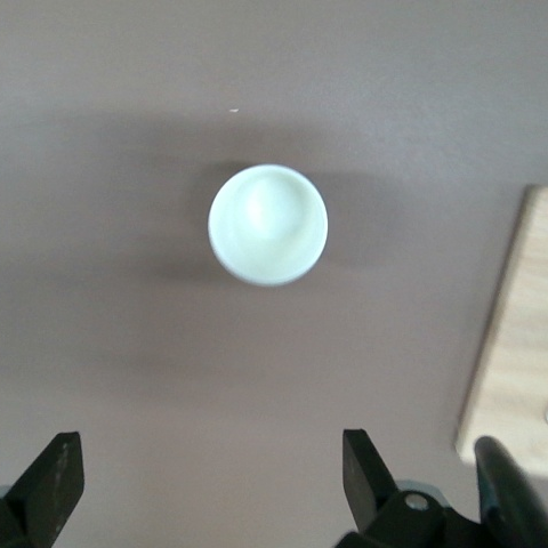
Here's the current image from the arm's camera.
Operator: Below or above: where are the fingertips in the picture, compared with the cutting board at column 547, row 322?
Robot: Below
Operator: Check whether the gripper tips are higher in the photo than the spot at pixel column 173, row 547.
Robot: Yes
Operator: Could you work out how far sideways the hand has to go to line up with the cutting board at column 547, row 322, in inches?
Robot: Right: 10 in
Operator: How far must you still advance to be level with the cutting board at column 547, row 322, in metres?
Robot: About 0.18 m
